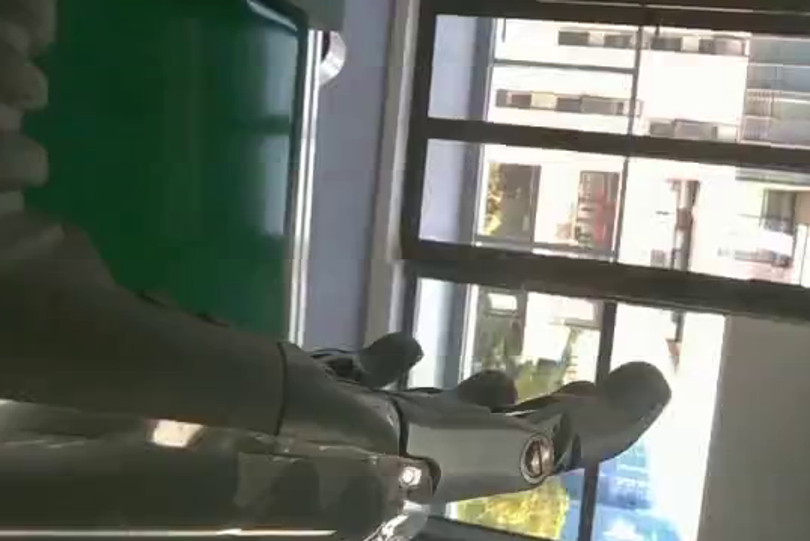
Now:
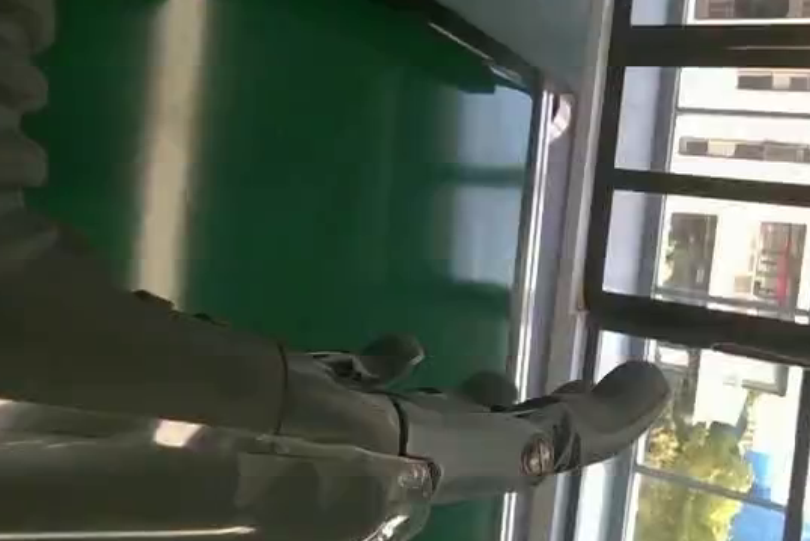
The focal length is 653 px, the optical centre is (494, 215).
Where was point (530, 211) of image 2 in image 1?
[299, 159]
